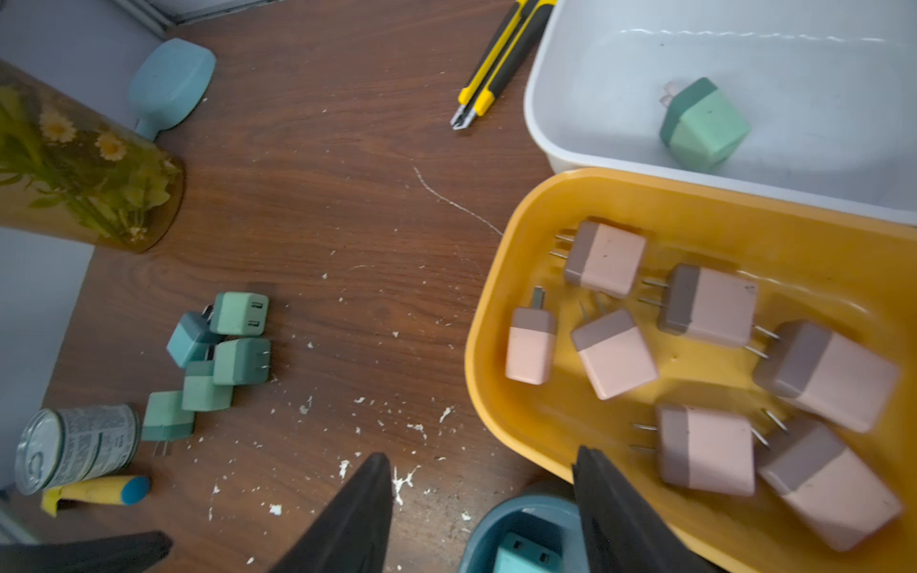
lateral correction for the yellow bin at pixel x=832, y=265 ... Right: 7.8in
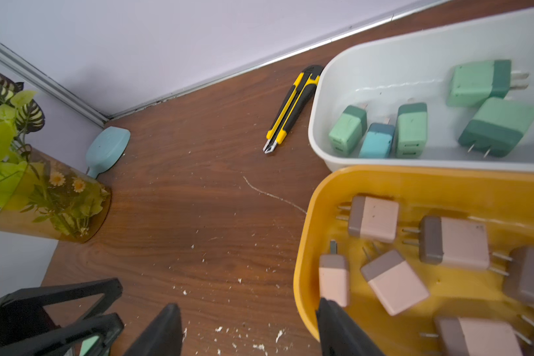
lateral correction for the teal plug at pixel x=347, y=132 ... Right: 5.2in
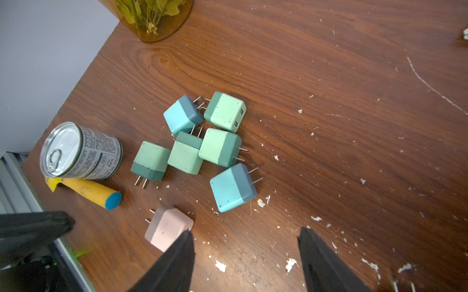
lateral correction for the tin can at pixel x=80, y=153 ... Left: 9.0in
